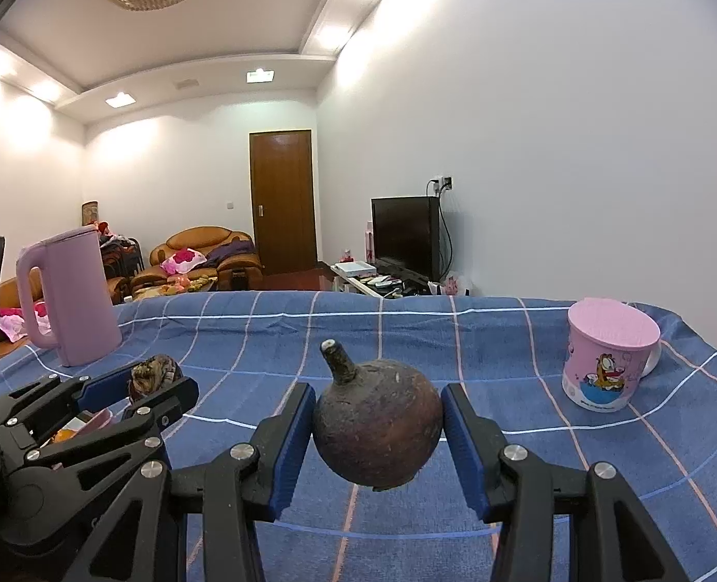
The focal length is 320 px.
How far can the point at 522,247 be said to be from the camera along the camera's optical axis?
1.162 metres

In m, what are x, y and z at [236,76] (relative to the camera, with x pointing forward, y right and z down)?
(3.160, -1.590, -2.766)

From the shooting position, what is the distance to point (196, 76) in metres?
2.870

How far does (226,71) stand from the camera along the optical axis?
9.764ft

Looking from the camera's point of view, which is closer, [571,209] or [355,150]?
[571,209]

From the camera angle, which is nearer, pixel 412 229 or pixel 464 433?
pixel 464 433

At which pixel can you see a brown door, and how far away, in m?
(282,201), 4.286 m

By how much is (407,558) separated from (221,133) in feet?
15.483

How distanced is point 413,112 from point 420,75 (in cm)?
26.2

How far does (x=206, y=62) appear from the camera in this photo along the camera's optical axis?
8.398 feet

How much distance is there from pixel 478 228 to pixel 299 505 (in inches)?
57.48

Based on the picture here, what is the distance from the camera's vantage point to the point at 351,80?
2.686 metres

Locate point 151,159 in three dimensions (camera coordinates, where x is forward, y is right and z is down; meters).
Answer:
(3.428, -2.875, -1.846)

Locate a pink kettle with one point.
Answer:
(70,299)

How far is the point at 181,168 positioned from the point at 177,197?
1.334 ft

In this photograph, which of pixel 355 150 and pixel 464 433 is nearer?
pixel 464 433

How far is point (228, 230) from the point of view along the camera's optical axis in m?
3.841

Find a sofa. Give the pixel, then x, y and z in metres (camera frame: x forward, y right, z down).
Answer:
[205, 247], at (3.583, -1.899, -0.549)

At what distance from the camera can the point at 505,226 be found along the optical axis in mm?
1243

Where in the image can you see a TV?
(406, 235)

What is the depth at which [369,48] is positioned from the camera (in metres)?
2.180

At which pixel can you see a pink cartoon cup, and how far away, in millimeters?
(610, 356), 204 millimeters
